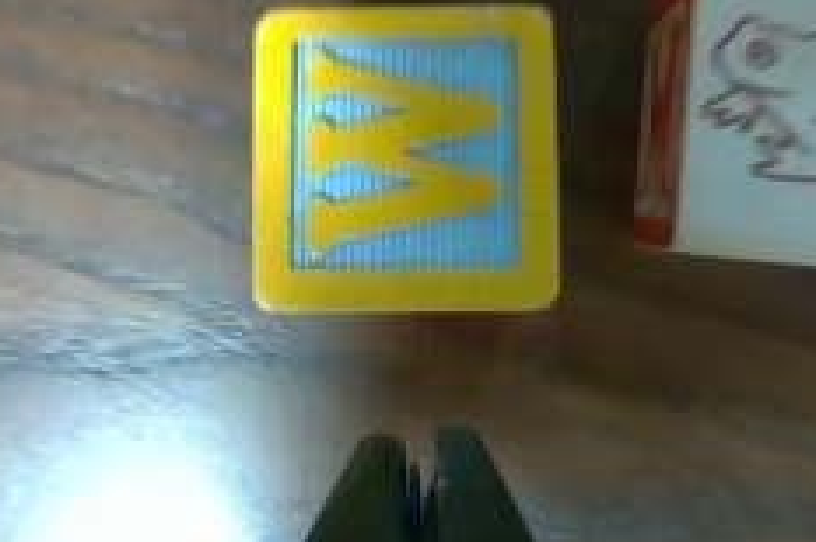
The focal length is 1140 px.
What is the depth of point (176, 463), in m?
0.140
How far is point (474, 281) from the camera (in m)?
0.112
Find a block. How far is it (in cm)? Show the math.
Location: (404, 89)
Endpoints: (253, 159), (555, 159)
Span in the image = 555 - 253 = 302 px
Actual span ≈ 3.0 cm
Depth = focal length · actual span / span in the image = 1140 · 3.0 / 302 = 11.3 cm
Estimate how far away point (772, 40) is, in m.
0.110
